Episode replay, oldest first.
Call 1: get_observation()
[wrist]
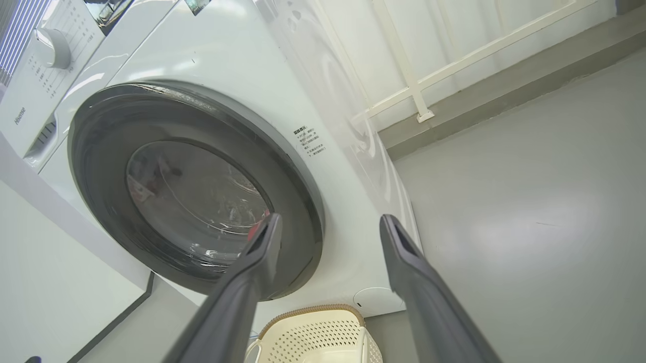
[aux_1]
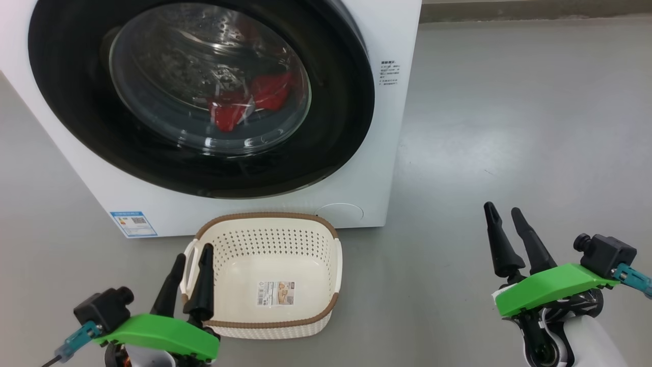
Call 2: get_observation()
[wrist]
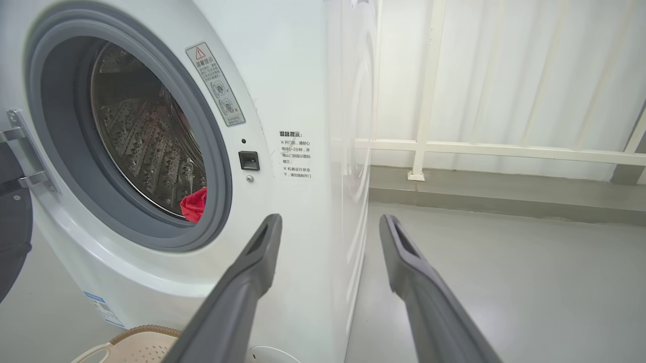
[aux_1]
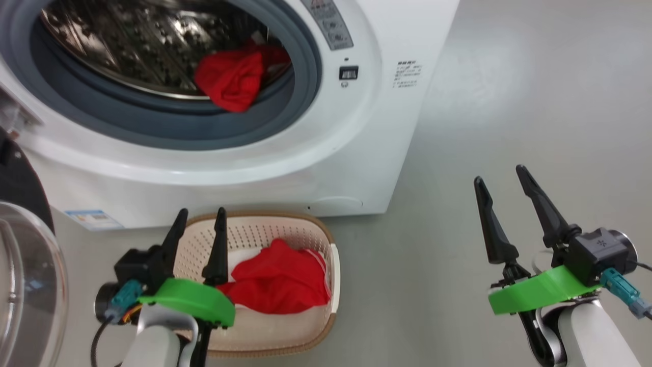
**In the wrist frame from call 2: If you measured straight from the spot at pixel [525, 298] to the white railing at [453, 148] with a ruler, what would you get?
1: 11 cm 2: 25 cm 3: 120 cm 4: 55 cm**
4

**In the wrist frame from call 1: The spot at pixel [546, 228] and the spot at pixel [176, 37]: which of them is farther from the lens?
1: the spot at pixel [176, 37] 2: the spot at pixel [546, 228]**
2

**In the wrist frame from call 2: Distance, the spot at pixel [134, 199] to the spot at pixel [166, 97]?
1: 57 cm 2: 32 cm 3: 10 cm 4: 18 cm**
2

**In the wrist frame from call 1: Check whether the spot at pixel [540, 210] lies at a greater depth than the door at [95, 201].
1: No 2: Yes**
2

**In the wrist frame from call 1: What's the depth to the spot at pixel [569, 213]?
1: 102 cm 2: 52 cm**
2

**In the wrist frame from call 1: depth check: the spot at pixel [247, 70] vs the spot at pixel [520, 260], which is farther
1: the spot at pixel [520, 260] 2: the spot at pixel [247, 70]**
1

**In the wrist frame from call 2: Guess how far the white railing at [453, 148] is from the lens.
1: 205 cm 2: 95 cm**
2

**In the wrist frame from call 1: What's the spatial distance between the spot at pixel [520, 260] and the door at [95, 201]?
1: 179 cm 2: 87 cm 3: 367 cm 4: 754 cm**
2

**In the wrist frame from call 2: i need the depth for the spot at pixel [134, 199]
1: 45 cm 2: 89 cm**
1

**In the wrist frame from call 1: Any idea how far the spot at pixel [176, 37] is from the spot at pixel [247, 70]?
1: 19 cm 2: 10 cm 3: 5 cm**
2

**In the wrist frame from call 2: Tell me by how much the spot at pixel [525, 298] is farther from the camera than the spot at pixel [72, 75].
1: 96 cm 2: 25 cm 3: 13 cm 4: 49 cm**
2

